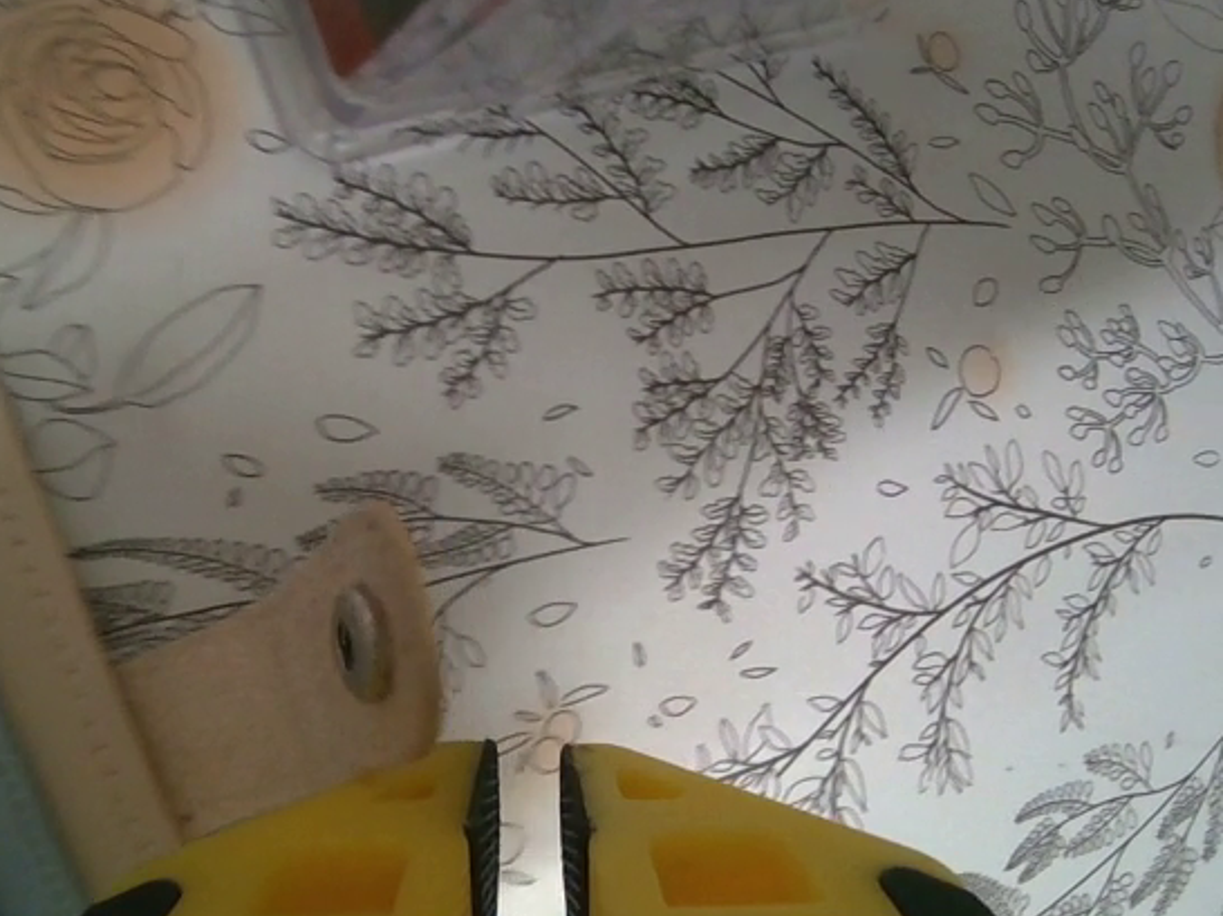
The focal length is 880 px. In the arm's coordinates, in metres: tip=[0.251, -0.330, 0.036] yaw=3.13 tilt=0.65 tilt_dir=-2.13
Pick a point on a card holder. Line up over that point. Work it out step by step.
Card holder: pixel (16, 621)
Going straight down, the gripper lands at: (470, 741)
Error right in the image ≈ -0.053 m
Error up in the image ≈ 0.018 m
Image right, in the arm's axes = (cos(yaw), sin(yaw)) = (cos(3.13), sin(3.13)) = (-1.000, 0.012)
Image up, in the arm's axes = (-sin(yaw), cos(yaw)) = (-0.012, -1.000)
Move = error right * image right + error up * image up = -0.053 * (-1.000, 0.012) + 0.018 * (-0.012, -1.000) = (0.053, -0.019) m
Goal = tip + move = (0.251, -0.330) + (0.053, -0.019) = (0.304, -0.349) m
Length of the move = sqrt(0.053^2 + (-0.019)^2) = 0.056 m
Lined up before the move (within 0.02 m)? 0.056 >= 0.02, so no
